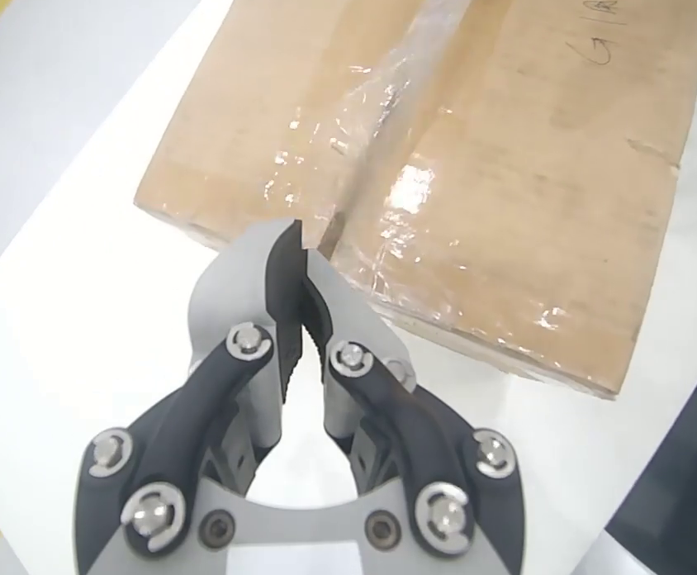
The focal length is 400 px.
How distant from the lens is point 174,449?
2.66 inches

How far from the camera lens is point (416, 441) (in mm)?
75

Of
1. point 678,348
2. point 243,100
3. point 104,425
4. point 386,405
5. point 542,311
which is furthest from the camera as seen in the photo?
point 104,425

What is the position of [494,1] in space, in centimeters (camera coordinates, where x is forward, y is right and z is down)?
(17.9, 7.0, -13.5)

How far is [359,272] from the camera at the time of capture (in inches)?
6.63

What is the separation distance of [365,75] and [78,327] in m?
0.372

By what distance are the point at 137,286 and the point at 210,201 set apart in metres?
0.240

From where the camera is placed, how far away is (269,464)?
1.079 feet

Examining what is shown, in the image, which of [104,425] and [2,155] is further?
[2,155]

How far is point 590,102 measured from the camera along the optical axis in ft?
0.547

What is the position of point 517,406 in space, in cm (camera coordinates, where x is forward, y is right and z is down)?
(30.8, 12.4, 8.8)

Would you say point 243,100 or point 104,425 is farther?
point 104,425

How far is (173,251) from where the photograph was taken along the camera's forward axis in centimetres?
37.4

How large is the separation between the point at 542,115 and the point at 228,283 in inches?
5.93

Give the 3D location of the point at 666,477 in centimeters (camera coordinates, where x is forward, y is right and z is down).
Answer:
(61.2, 46.4, 27.8)

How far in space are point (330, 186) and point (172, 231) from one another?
0.867 ft

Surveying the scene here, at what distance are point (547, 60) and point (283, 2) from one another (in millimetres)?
136

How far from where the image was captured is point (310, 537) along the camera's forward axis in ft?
0.197

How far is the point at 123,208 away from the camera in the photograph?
1.285 feet

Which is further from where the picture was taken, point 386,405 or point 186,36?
point 186,36

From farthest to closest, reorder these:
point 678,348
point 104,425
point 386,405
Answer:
point 104,425, point 678,348, point 386,405

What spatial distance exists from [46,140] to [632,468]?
1617 millimetres

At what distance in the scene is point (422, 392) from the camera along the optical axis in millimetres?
89
